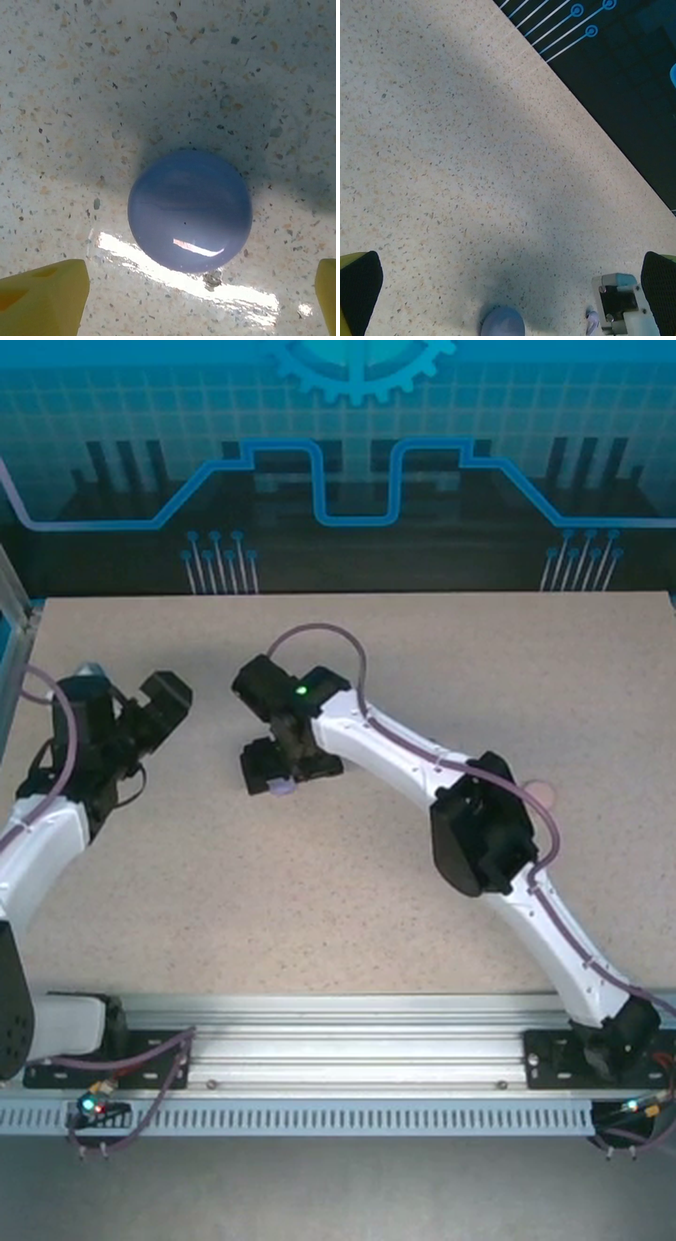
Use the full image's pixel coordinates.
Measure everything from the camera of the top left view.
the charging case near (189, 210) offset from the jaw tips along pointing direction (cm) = 1.5
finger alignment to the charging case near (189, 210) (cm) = left: 0.4; up: 1.5
